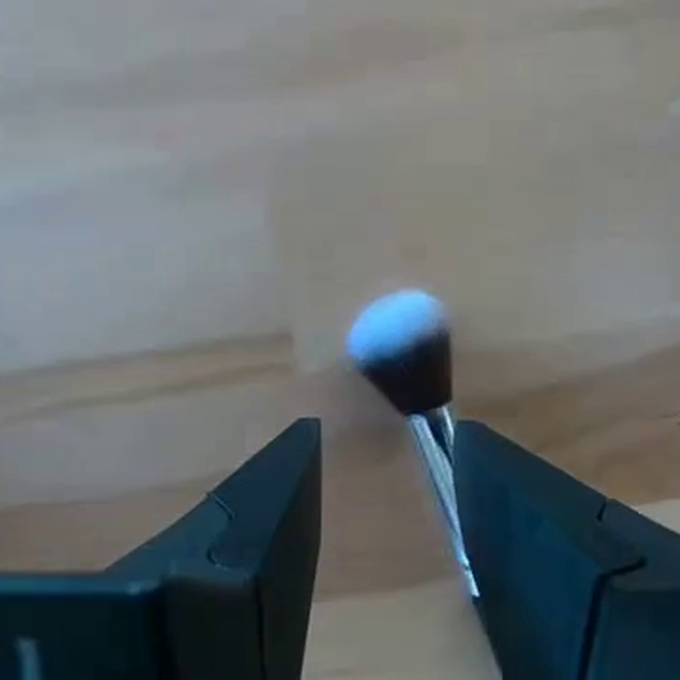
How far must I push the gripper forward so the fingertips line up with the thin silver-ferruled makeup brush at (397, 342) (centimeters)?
Around 3.1 cm.

